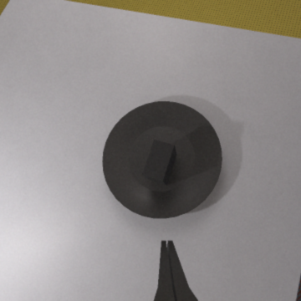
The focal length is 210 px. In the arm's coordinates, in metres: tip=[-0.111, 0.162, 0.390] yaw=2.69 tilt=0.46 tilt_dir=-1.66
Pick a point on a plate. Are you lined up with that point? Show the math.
Plate: pixel (187, 167)
Going straight down, the gripper lands at: (182, 218)
Error right in the image ≈ 0.012 m
Error up in the image ≈ 0.107 m
Image right, in the arm's axes = (cos(yaw), sin(yaw)) = (cos(2.69), sin(2.69)) = (-0.900, 0.436)
Image up, in the arm's axes = (-sin(yaw), cos(yaw)) = (-0.436, -0.900)
Move = error right · image right + error up · image up = 0.012 · (-0.900, 0.436) + 0.107 · (-0.436, -0.900) = (-0.057, -0.091) m
New position = tip + move = (-0.111, 0.162) + (-0.057, -0.091) = (-0.168, 0.071) m
Length of the move = √((-0.057)² + (-0.091)²) = 0.107 m
Lined up (within 0.02 m)? 0.107 ≥ 0.02, so no
